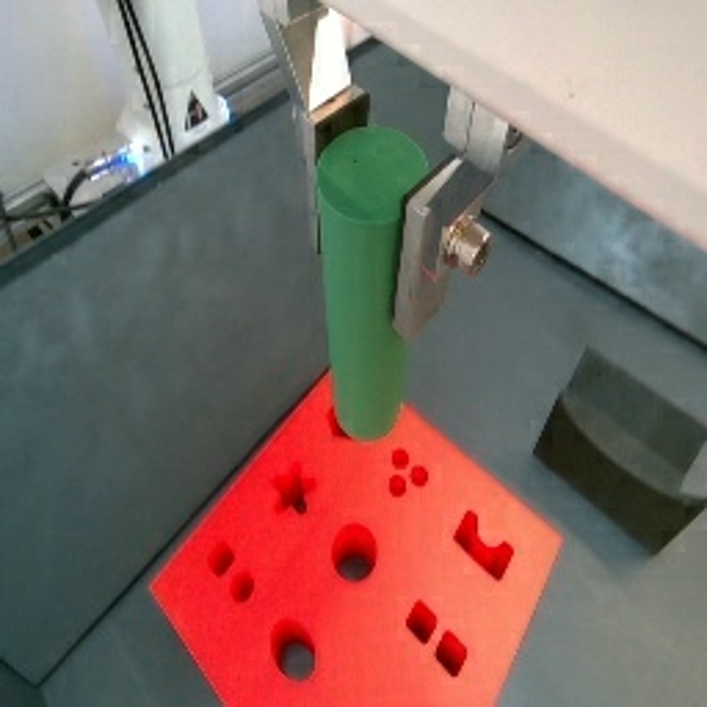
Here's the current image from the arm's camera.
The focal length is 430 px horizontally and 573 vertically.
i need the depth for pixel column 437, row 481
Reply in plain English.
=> I'd say 14.4 inches.
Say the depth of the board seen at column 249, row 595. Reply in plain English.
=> Roughly 13.6 inches.
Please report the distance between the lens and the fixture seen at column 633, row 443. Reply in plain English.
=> Depth: 16.9 inches.
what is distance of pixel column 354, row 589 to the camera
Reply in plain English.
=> Its depth is about 12.7 inches.
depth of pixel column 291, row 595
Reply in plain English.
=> Estimated at 12.7 inches.
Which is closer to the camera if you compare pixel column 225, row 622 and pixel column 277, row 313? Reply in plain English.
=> Closer: pixel column 225, row 622
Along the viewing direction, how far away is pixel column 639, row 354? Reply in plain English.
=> Looks like 19.4 inches.
